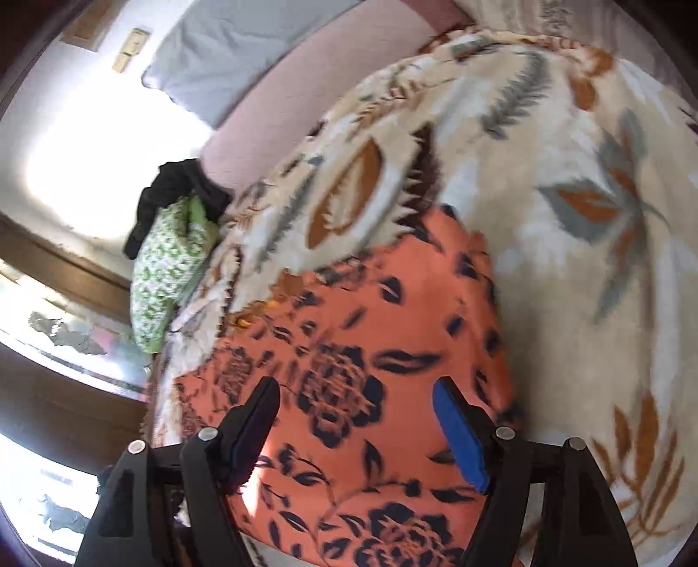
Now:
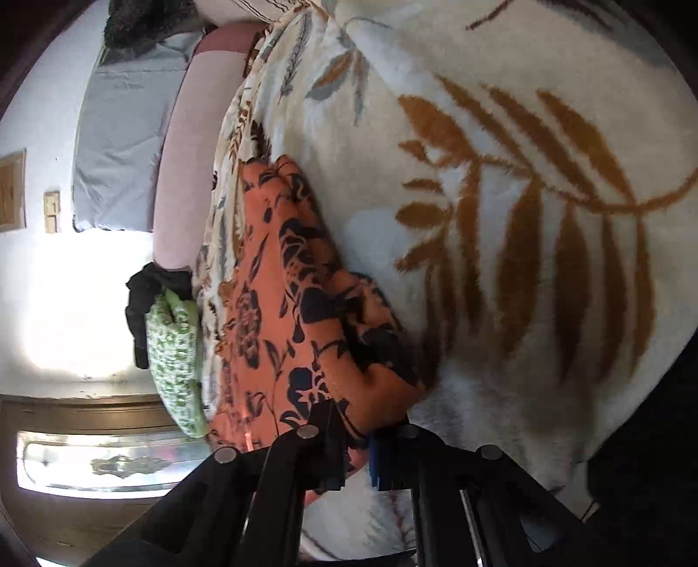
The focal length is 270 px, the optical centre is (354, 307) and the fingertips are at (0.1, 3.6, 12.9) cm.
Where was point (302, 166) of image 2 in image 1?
[498, 272]
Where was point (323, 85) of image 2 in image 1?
[566, 202]
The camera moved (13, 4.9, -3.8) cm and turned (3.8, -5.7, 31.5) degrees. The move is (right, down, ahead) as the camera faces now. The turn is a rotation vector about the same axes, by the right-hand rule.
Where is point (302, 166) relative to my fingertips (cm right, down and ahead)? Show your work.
In image 1: (498, 272)
Lens distortion: too large to triangulate
Estimated depth ≈ 19.1 cm
Right of the camera ≈ -4.1 cm
Down from the camera ≈ -11.3 cm
Offset = (right, down, depth) − fingertips = (-4.1, -11.3, 19.1) − (0.1, 3.6, 12.9) = (-4.2, -14.9, 6.2) cm
Is that point where the fingertips would close? no
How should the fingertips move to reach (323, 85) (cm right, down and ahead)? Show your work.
In image 1: (566, 202)
Lens distortion: too large to triangulate
Estimated depth ≈ 16.6 cm
Right of the camera ≈ -2.6 cm
Down from the camera ≈ -18.5 cm
Offset = (right, down, depth) − fingertips = (-2.6, -18.5, 16.6) − (0.1, 3.6, 12.9) = (-2.7, -22.1, 3.7) cm
Is that point where the fingertips would close? no
